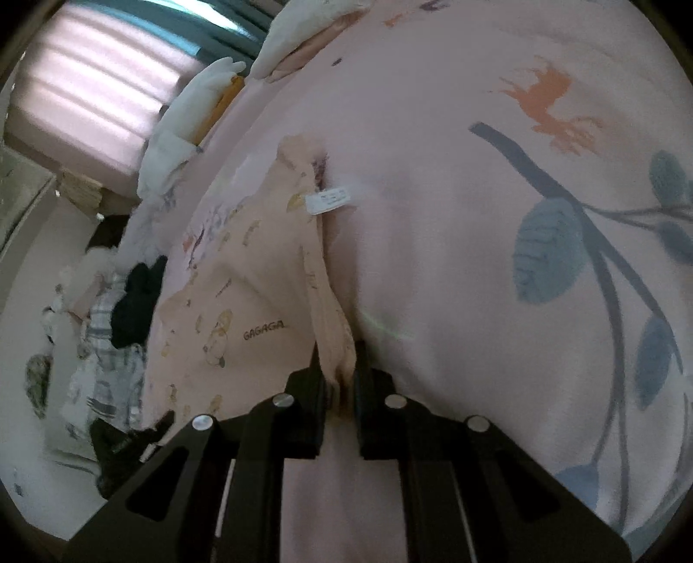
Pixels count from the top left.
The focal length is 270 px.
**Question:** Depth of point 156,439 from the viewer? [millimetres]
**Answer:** 228 mm

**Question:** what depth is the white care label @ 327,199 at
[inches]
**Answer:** 5.8 in

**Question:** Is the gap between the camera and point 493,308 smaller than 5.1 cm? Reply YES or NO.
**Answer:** NO

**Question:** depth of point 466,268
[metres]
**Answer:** 0.091 m

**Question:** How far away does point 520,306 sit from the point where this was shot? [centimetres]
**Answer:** 7.4 cm

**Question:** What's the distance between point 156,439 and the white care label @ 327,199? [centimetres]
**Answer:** 34.4 cm

